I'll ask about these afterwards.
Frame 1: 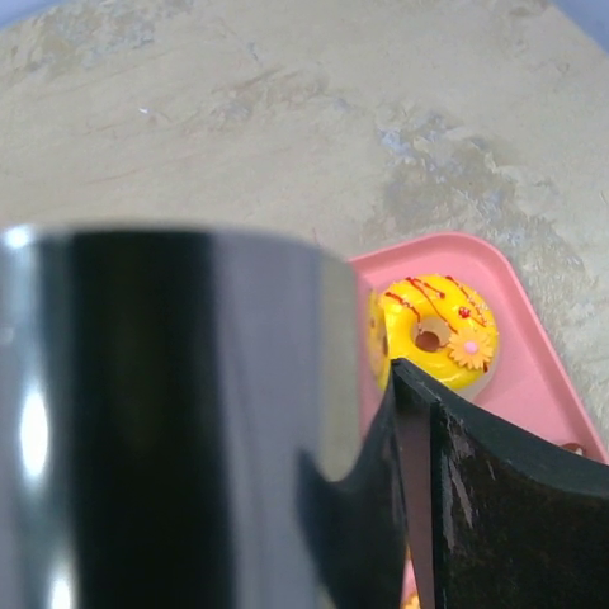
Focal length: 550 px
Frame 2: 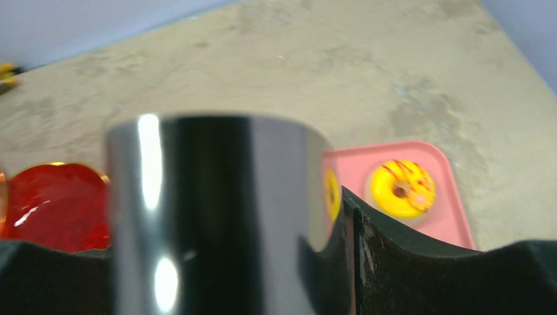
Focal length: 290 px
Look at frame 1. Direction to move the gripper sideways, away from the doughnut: left.
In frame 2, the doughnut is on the right.
